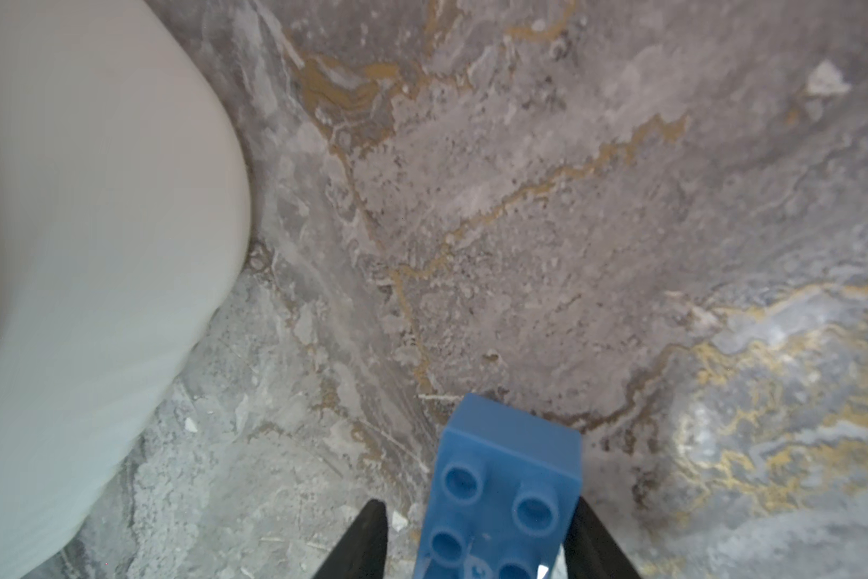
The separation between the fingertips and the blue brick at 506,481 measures 2.3 cm.
